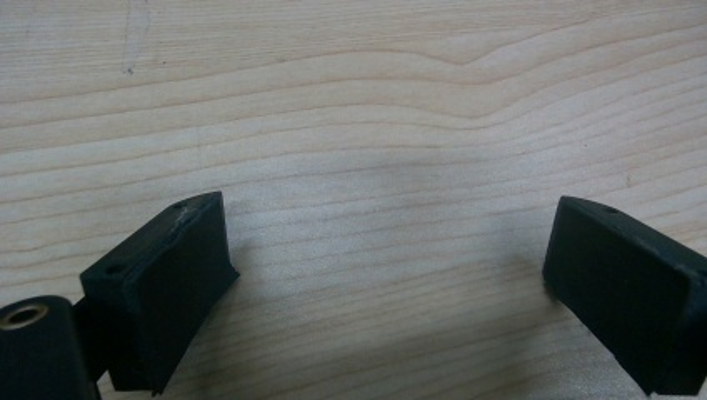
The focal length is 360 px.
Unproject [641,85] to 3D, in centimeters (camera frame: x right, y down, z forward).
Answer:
(10.3, -4.1, 12.9)

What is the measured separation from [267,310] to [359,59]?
0.307 ft

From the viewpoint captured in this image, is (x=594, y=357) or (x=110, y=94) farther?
(x=110, y=94)

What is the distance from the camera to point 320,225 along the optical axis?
10.6 centimetres

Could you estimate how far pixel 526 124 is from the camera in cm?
12.1

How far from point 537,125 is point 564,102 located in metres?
0.015

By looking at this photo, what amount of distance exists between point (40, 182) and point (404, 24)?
0.137m

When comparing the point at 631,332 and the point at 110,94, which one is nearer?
the point at 631,332

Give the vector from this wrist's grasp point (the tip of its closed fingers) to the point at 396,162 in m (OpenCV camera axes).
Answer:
(0.004, -0.019, 0.001)

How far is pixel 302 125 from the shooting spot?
4.77 inches

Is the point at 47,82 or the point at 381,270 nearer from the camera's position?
the point at 381,270

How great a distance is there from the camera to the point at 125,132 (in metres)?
0.120

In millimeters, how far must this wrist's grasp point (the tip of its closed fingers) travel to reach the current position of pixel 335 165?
24

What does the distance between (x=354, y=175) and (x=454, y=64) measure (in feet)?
0.196

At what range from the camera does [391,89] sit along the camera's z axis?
5.03 inches

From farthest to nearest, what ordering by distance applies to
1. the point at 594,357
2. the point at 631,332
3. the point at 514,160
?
the point at 514,160 > the point at 594,357 > the point at 631,332

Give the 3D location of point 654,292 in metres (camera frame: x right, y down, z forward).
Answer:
(0.048, 0.015, 0.058)

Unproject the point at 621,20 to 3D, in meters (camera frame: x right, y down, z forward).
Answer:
(0.107, -0.072, 0.143)

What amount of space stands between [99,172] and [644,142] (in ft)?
0.580

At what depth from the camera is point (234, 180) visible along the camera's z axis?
112mm

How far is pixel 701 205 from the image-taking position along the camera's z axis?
108 millimetres

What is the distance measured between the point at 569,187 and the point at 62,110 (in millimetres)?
170

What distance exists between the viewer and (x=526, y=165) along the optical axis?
11.4cm

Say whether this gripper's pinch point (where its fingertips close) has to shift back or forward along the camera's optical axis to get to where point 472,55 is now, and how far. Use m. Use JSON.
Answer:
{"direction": "forward", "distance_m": 0.021}

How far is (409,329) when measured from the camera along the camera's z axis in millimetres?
93

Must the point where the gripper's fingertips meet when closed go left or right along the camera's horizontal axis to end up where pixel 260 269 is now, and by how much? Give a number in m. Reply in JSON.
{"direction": "left", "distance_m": 0.035}

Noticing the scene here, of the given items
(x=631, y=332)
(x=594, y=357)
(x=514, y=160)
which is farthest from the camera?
(x=514, y=160)
